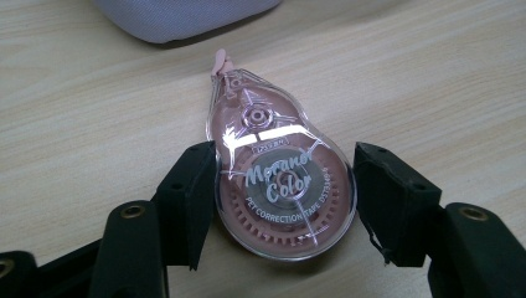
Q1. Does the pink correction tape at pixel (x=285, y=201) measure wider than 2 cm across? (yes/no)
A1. yes

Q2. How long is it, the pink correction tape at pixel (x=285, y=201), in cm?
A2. My estimate is 6.3 cm.

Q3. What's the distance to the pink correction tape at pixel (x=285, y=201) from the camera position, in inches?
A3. Roughly 3.3 in.

